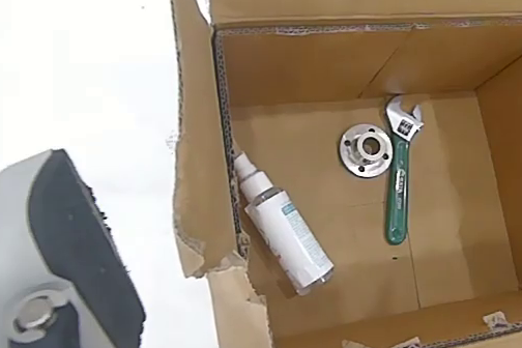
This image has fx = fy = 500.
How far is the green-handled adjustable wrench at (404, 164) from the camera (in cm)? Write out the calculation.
True span ≈ 11.6 cm
Edges: (404, 108), (404, 240)
Apparent span = 240 - 108 = 132 px
Distance from the camera = focal length · true span / apparent span = 500 · 11.6 / 132 = 43.9 cm
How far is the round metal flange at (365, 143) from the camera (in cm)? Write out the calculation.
True span ≈ 4.6 cm
Edges: (365, 123), (365, 177)
Apparent span = 177 - 123 = 54 px
Distance from the camera = focal length · true span / apparent span = 500 · 4.6 / 54 = 42.6 cm
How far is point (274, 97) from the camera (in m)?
0.408
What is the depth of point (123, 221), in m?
0.389
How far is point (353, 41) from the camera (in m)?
0.334
